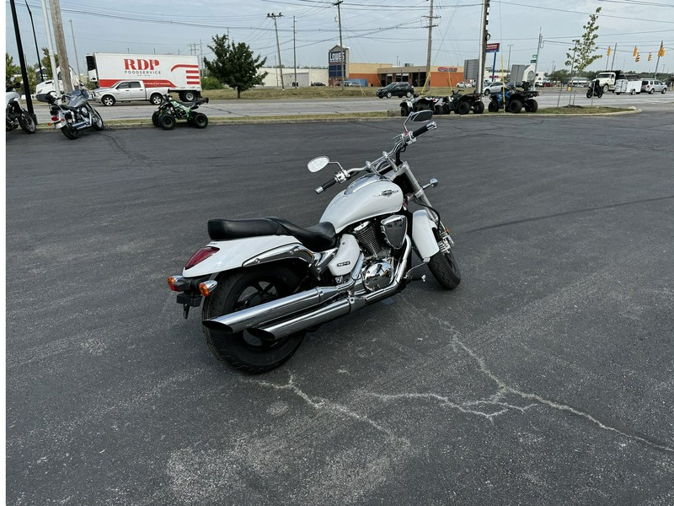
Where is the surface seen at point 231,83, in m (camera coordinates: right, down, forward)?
(-9.90, -15.82, 43.60)

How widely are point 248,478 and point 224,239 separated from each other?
4.57 ft

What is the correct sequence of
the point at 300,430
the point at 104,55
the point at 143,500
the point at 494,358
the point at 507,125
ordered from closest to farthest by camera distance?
the point at 143,500, the point at 300,430, the point at 494,358, the point at 507,125, the point at 104,55

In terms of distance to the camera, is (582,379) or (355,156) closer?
(582,379)

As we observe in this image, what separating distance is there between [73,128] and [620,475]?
15456mm

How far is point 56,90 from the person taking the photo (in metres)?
22.9

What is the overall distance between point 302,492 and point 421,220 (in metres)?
2.46

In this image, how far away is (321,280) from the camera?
3.43m

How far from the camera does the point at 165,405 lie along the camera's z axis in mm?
2897

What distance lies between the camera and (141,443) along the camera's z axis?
2.59 metres

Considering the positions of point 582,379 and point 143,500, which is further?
point 582,379

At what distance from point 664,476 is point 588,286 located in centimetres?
250

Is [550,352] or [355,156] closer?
[550,352]

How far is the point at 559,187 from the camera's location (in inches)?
337

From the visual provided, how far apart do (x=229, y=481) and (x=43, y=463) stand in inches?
39.5

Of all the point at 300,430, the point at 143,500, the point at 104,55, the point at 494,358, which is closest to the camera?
the point at 143,500

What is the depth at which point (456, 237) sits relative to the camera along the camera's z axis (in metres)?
5.95

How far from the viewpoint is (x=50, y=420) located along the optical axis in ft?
9.06

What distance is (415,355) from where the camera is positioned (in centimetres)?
343

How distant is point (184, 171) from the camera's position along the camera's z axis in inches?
388

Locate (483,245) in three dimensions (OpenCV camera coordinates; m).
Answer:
(1.79, -0.09, 5.67)

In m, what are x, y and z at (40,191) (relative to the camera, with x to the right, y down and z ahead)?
(-5.13, -1.06, 8.11)

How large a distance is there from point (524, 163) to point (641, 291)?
704 cm
